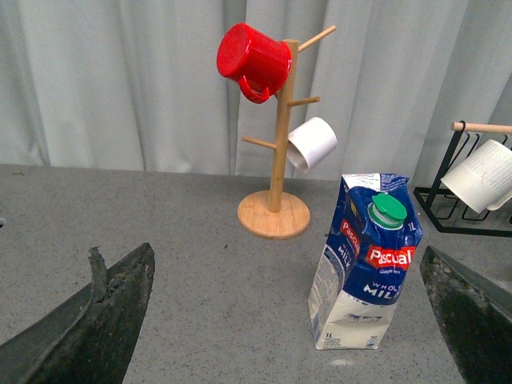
measured fingertip distance to the red mug: 326 millimeters
